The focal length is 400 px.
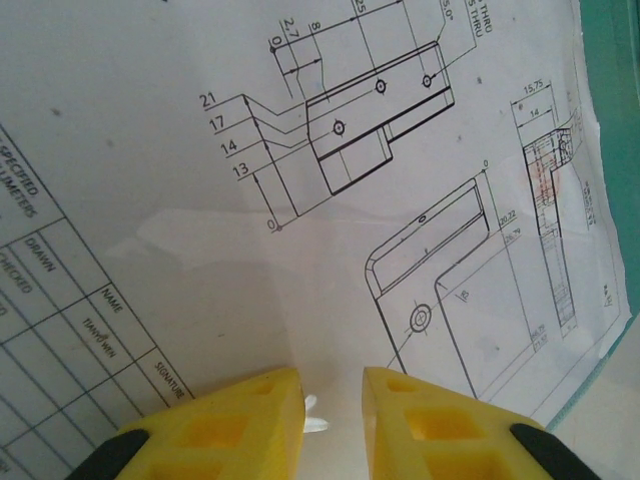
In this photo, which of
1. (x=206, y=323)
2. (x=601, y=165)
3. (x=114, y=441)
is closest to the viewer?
(x=114, y=441)

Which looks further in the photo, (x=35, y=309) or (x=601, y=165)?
(x=601, y=165)

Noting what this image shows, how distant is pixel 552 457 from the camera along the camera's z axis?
0.06 m

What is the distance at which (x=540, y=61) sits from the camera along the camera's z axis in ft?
0.42

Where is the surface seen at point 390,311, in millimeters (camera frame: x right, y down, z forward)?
(19, 19, 108)

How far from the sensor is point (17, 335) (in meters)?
0.07

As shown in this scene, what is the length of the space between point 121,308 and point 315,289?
4.2 cm

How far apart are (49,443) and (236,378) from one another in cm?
3.5

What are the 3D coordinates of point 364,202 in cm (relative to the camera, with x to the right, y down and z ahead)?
(1.1, -0.9, 9.9)

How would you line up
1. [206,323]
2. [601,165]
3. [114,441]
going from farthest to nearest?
[601,165]
[206,323]
[114,441]

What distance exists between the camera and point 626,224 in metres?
0.17

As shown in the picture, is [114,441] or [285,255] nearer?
[114,441]

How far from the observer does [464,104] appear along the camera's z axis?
113 mm

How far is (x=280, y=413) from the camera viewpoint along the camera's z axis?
0.239 ft

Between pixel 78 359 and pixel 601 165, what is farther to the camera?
pixel 601 165

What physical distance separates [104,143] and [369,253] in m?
0.06

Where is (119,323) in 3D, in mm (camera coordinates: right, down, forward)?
(-38, 16, 74)

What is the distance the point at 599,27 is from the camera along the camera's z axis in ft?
0.47

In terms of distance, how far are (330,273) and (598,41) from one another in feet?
0.45

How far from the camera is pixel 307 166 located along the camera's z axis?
0.09 m

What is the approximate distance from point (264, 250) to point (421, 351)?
60 millimetres

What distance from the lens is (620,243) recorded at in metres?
0.17

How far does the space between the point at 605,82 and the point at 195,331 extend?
171 mm
